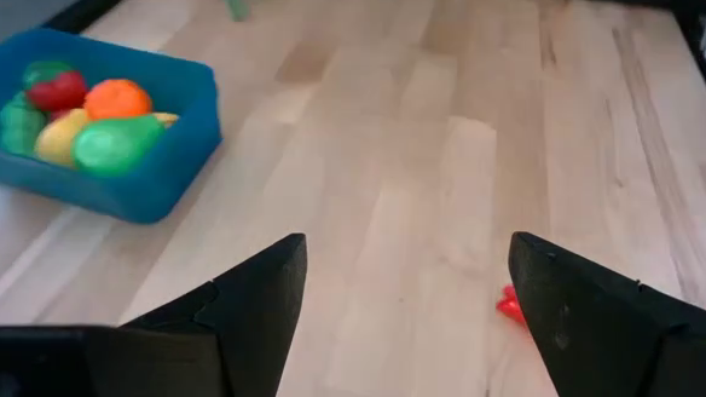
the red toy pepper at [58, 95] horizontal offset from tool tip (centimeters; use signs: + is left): 26
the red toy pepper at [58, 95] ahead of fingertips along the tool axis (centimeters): 23
